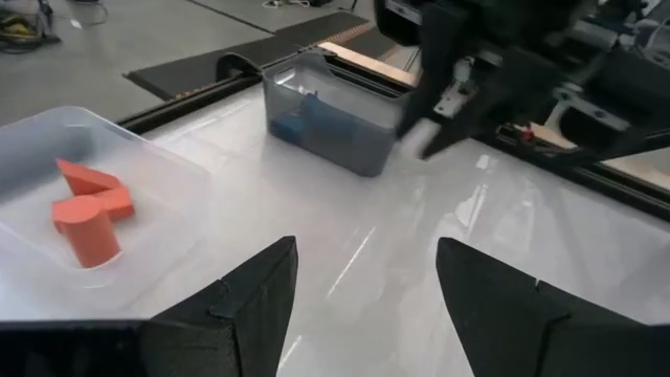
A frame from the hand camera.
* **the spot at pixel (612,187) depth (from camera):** 51 centimeters
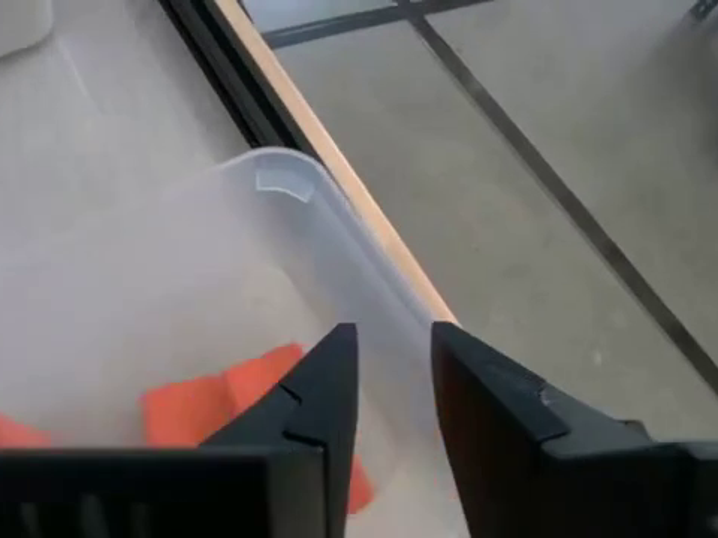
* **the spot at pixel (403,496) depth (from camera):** 19 centimeters
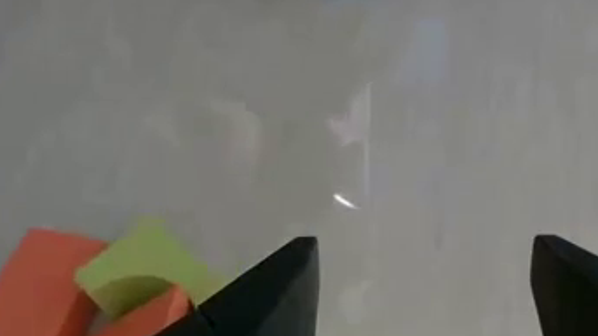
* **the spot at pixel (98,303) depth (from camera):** 18 centimeters
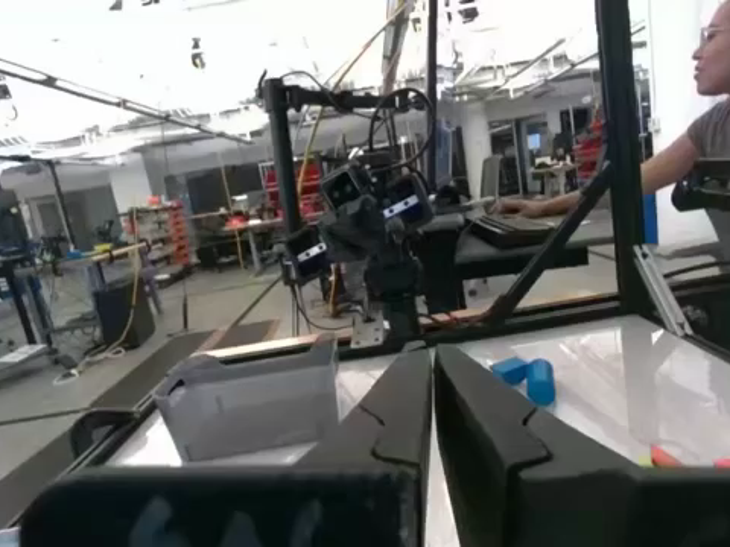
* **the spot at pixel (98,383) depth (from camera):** 257 centimeters
